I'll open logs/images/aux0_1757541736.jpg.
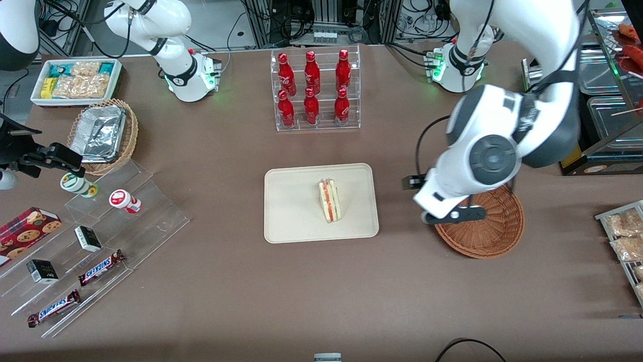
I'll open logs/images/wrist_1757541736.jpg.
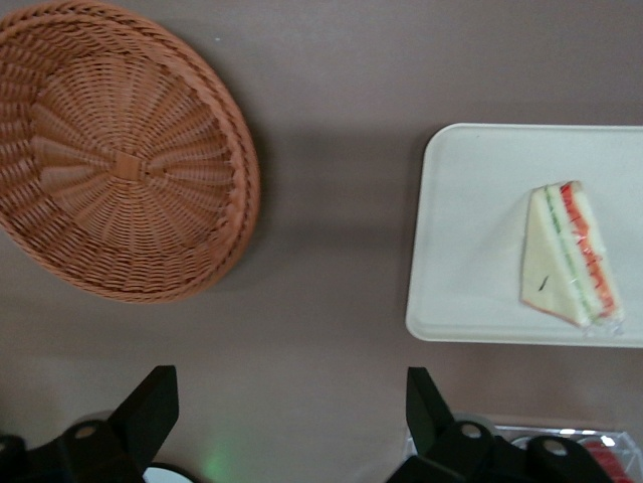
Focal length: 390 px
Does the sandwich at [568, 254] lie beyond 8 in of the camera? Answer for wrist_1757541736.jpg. yes
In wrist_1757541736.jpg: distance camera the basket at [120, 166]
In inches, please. The camera is 16.4 in from the basket at [120, 166].
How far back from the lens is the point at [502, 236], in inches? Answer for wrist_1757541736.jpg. Roughly 17.3 in.
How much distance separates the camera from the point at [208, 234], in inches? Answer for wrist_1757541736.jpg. Estimated at 17.4 in.
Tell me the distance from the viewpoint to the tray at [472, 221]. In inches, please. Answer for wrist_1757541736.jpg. The tray at [472, 221] sits about 17.1 in away.
